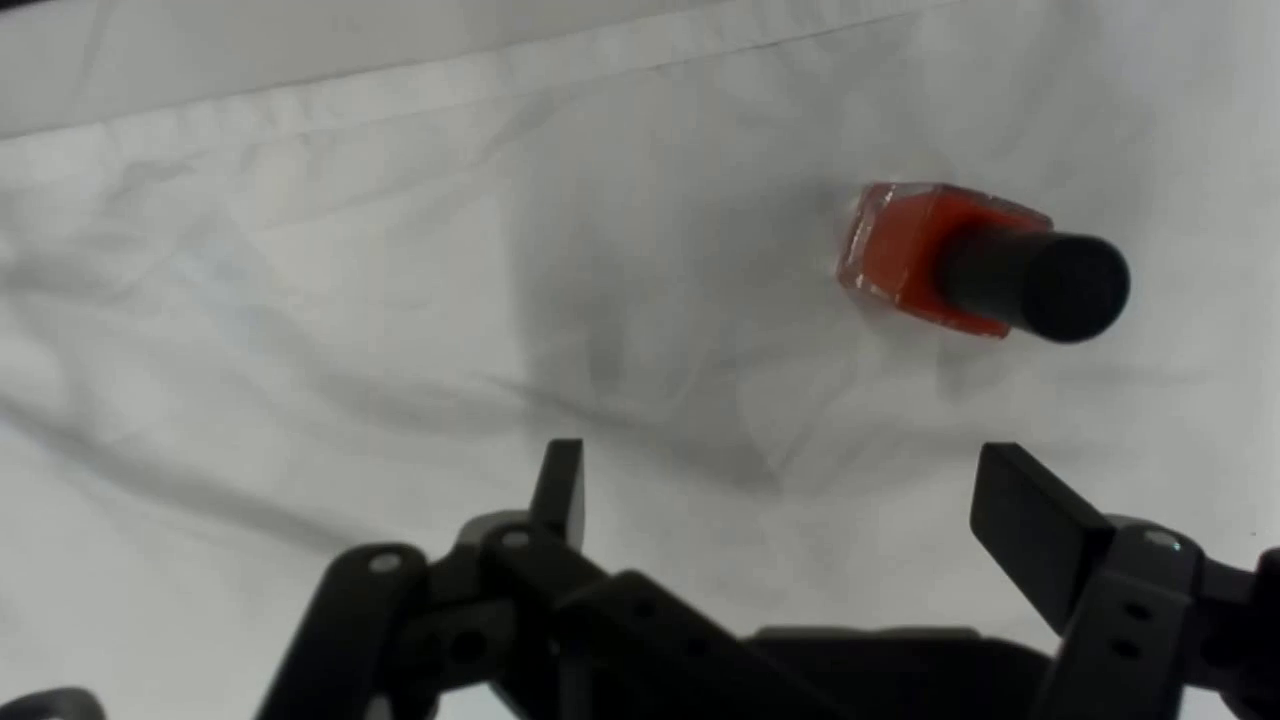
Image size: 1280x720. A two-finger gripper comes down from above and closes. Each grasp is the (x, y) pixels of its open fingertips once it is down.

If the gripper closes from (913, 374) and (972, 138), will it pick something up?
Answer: Yes

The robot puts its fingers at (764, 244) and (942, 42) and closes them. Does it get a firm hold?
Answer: No

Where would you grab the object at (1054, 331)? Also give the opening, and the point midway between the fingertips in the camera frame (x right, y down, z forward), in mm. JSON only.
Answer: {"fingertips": [[970, 187], [997, 341]], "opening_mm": 31, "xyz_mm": [67, -19, 144]}

